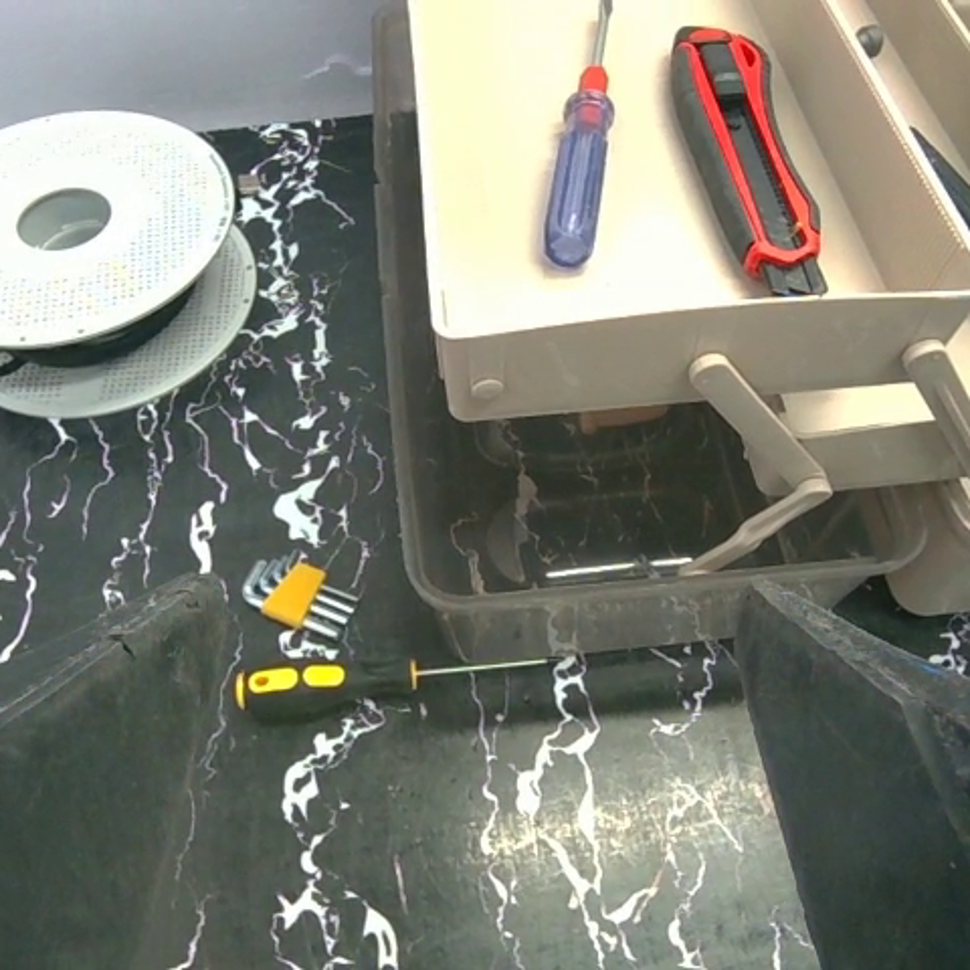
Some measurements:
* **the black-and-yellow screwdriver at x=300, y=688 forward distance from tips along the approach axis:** 10.8 cm
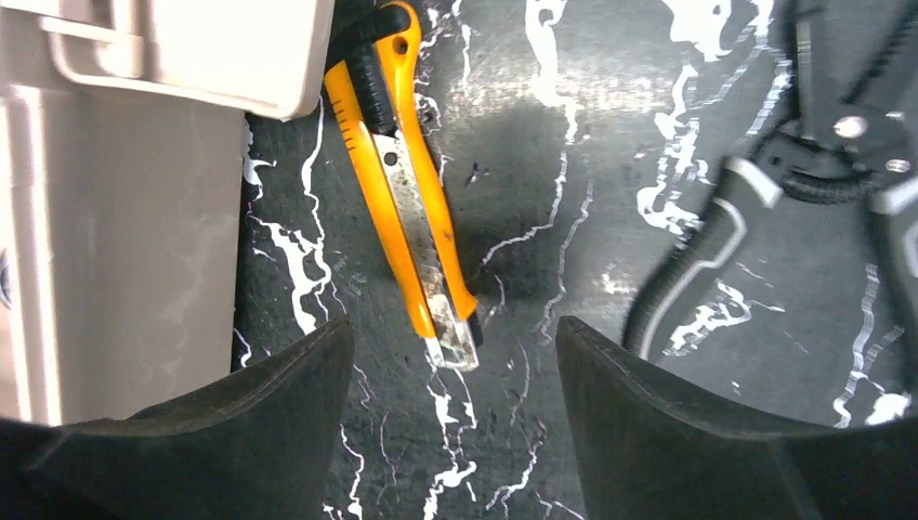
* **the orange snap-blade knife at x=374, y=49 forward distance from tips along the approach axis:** 8.5 cm
